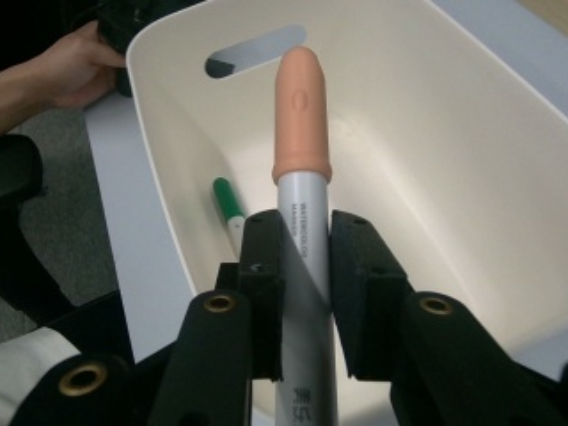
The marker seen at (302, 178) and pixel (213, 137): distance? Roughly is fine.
25 centimeters
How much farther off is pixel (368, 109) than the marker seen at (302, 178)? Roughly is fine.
24 centimeters
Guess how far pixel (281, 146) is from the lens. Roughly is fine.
12 centimeters
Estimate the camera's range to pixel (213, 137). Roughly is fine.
34 centimeters
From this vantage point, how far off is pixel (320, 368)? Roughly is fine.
9 centimeters
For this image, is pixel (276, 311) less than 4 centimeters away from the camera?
no
